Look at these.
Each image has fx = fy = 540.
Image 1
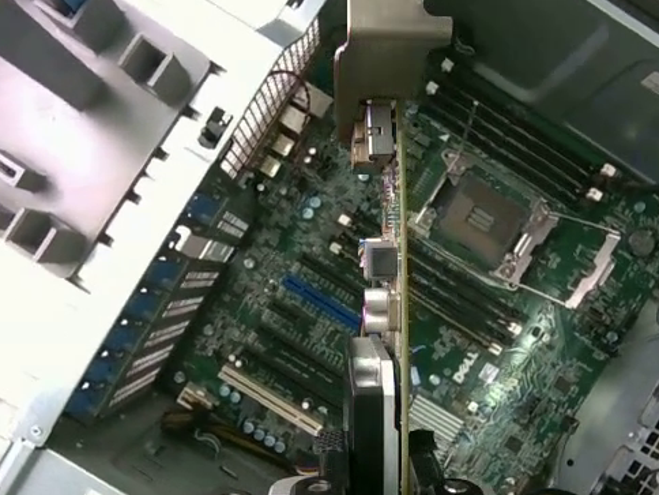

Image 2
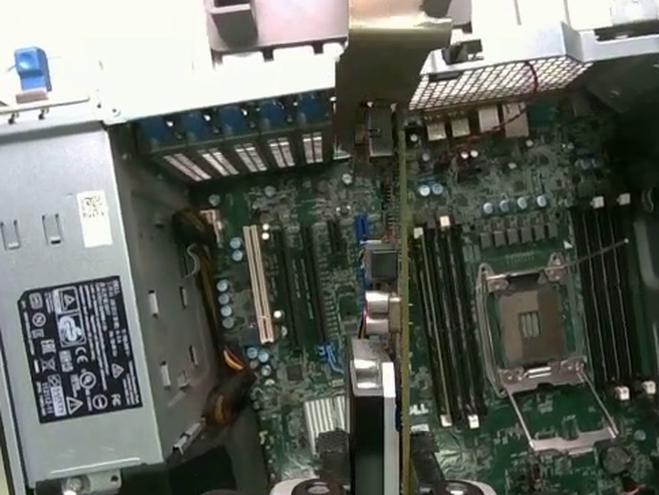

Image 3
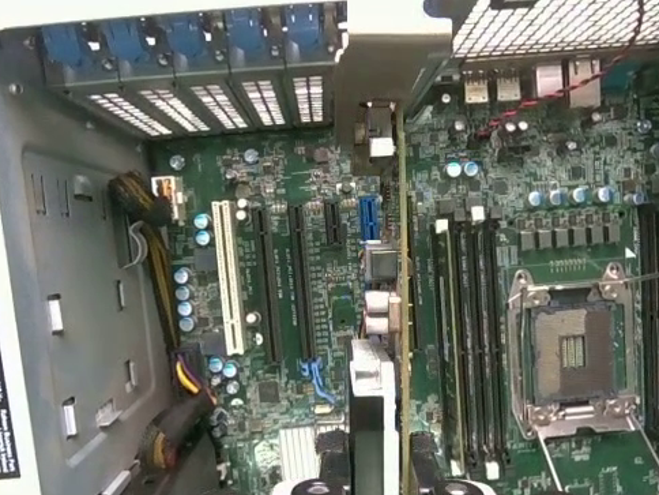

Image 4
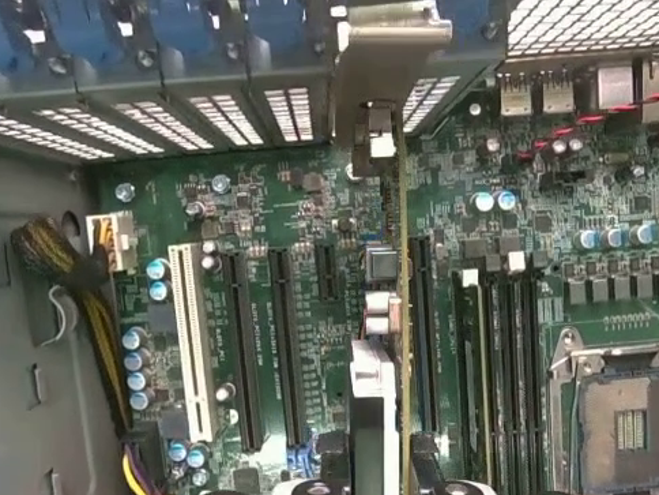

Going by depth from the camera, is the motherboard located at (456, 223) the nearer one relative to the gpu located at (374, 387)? No.
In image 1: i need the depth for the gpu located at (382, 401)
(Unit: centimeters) That's 12.9 cm.
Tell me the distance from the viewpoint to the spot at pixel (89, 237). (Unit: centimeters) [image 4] Estimated at 21.4 cm.
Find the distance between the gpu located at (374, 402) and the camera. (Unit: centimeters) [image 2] About 12.7 cm from the camera.
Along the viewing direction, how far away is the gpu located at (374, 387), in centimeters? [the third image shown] It's about 12.8 cm away.
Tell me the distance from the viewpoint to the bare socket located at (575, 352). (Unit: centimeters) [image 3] Estimated at 31.3 cm.
